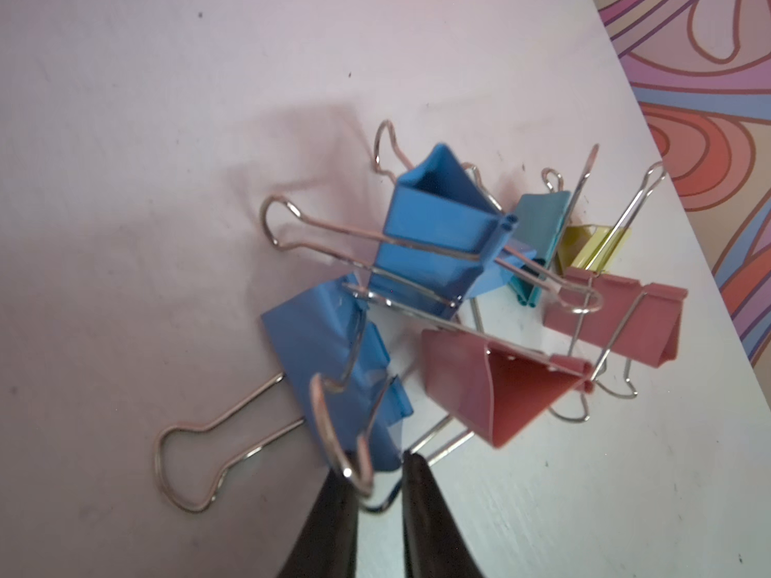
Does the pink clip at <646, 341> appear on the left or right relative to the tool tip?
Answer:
Right.
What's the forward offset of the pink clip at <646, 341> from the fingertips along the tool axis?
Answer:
6.0 centimetres.
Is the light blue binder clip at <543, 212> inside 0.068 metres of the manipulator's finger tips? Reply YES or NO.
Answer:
NO.
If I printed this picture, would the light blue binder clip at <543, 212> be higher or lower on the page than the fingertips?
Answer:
Higher.
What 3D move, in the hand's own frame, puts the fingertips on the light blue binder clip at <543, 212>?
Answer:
Right 8.3 centimetres, then up 3.7 centimetres, then forward 10.6 centimetres.
